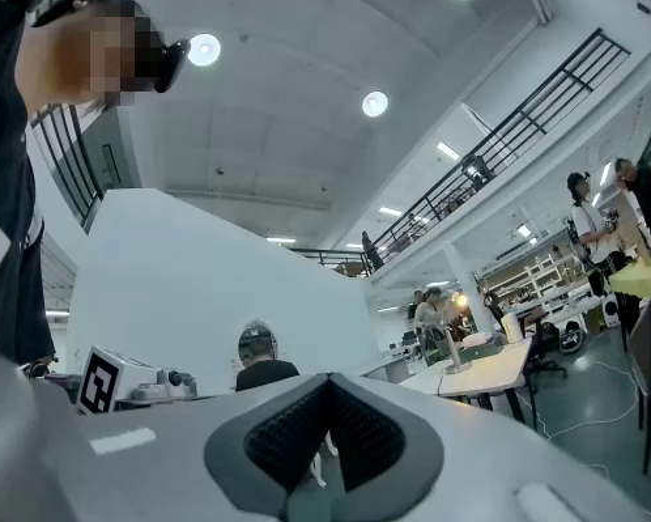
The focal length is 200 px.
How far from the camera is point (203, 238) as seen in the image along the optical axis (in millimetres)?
2396

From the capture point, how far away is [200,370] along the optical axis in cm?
166.9

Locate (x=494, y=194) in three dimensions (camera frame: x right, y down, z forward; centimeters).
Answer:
(281.1, -117.5, 263.0)

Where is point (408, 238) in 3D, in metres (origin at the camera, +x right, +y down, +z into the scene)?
(2.064, -0.576, 4.707)

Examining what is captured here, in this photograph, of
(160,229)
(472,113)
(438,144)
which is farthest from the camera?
(438,144)

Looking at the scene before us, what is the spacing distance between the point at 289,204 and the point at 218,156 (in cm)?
268.7

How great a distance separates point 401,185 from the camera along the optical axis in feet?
20.129

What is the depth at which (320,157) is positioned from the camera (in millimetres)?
5351

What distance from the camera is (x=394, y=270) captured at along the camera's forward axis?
15.491 feet

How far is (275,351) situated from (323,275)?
1.354m

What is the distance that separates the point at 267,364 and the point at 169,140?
582.9cm

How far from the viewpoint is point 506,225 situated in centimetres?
327.9

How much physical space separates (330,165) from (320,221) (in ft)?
7.991

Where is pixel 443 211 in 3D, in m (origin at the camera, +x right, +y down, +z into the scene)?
(2.510, -1.098, 3.804)

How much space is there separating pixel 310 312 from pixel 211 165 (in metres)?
4.990

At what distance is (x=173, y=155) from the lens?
4.253m

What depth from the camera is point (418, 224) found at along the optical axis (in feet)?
15.488

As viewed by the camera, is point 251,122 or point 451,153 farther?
point 451,153

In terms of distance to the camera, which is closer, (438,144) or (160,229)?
(160,229)

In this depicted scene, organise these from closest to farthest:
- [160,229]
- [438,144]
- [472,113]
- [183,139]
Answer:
[160,229] < [472,113] < [183,139] < [438,144]

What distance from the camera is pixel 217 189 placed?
5508 mm

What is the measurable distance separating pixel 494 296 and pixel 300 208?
20.489ft

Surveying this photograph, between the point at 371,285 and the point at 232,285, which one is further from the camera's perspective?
the point at 371,285
